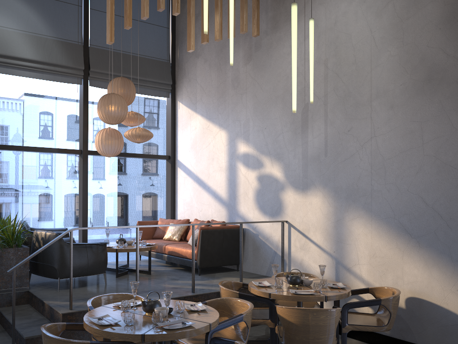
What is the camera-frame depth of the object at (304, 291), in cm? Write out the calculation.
Edges: (289, 291), (319, 291)
Real size across the view ≈ 30.4 cm
Apparent size = 319 − 289 = 30 px
Focal length ≈ 450 px
Distance from the camera = focal length × real size / apparent size = 450 × 30.4 / 30 = 456.0 cm
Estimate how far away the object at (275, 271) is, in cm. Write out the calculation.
Edges: (276, 263), (276, 286)
Real size across the view ≈ 24.8 cm
Apparent size = 286 − 263 = 23 px
Distance from the camera = focal length × real size / apparent size = 450 × 24.8 / 23 = 485.2 cm
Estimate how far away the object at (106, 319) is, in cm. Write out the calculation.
Edges: (92, 321), (120, 320)
Real size across the view ≈ 21.8 cm
Apparent size = √((120 − 92)² + (321 − 320)²) = 28 px
Distance from the camera = focal length × real size / apparent size = 450 × 21.8 / 28 = 350.4 cm
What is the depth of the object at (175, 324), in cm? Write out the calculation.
Edges: (157, 328), (190, 321)
Real size across the view ≈ 25.1 cm
Apparent size = √((190 − 157)² + (328 − 321)²) = 34 px
Distance from the camera = focal length × real size / apparent size = 450 × 25.1 / 34 = 332.2 cm
